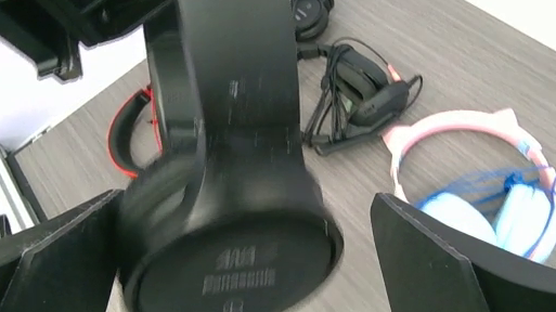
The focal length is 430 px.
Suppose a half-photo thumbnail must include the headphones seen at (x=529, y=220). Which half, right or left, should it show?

right

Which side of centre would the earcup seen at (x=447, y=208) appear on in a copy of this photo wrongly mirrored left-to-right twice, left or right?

right

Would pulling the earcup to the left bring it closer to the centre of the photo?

yes

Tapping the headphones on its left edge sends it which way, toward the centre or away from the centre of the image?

away from the centre

